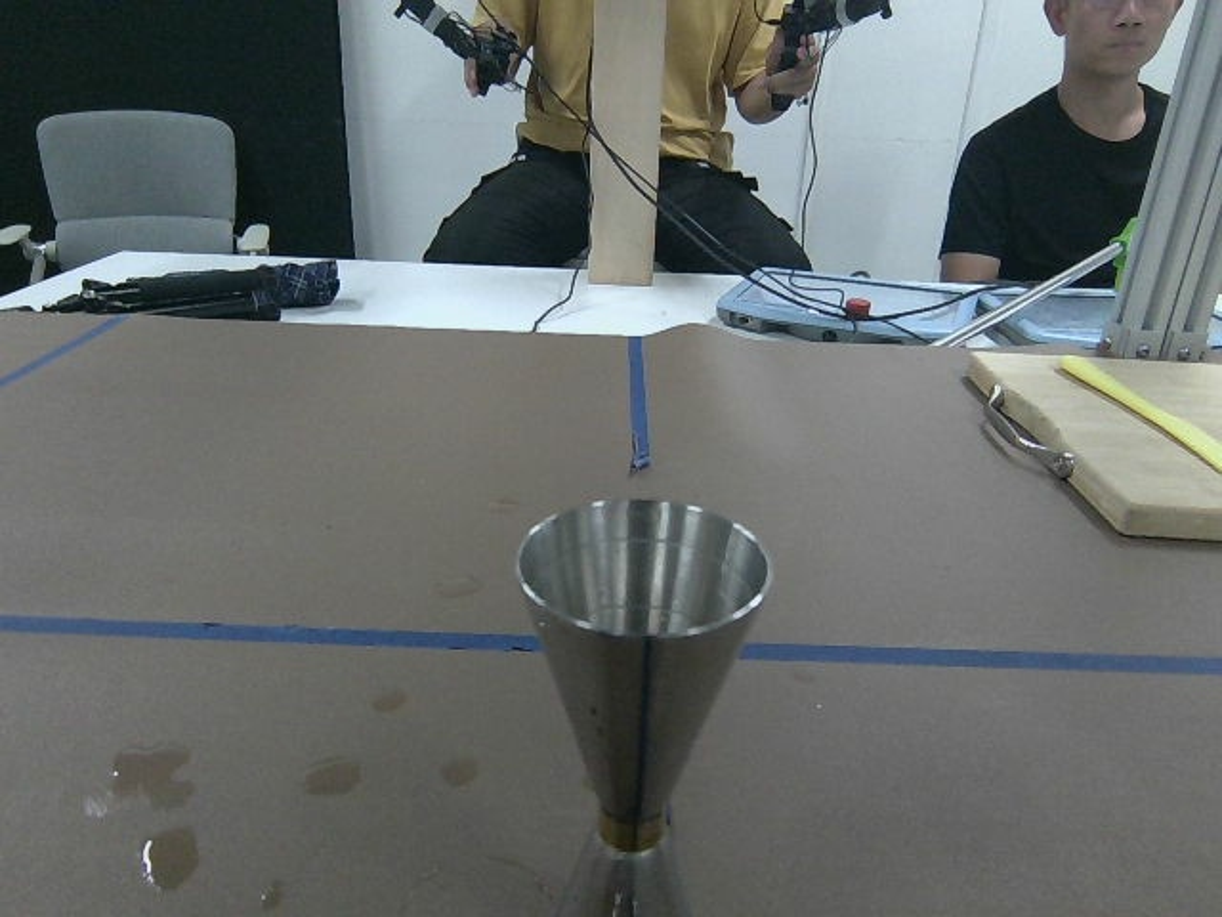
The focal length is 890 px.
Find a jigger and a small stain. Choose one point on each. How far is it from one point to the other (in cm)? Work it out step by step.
Jigger: pixel (642, 591), depth: about 18.3 cm
Small stain: pixel (333, 774), depth: about 27.1 cm
Difference in the image plane: about 11.4 cm
Depth difference = 27.1 - 18.3 = 8.8 cm
Straight-line distance = sqrt(difference in the image plane^2 + depth difference^2) = sqrt(11.4^2 + 8.8^2) = 14.4 cm
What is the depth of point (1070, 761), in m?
0.29
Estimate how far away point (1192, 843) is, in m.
0.26
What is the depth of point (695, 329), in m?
0.69
